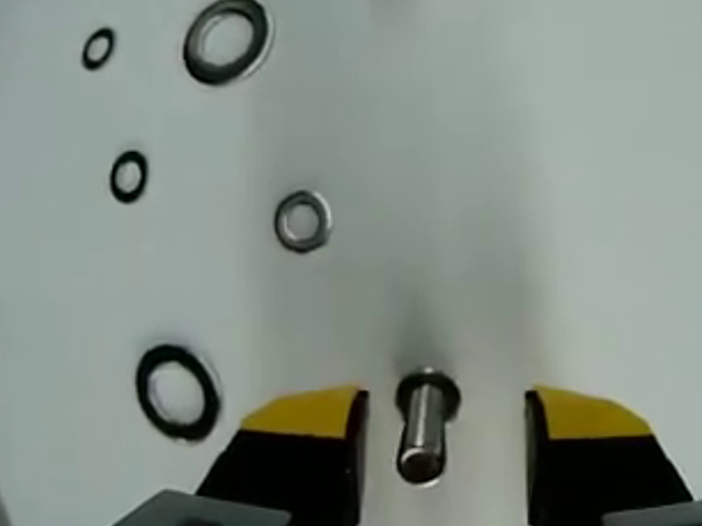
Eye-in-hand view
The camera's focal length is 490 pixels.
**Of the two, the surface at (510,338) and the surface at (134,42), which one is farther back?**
surface at (134,42)

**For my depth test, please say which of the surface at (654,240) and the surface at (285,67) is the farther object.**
surface at (285,67)

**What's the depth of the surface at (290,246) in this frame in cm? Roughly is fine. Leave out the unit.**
15

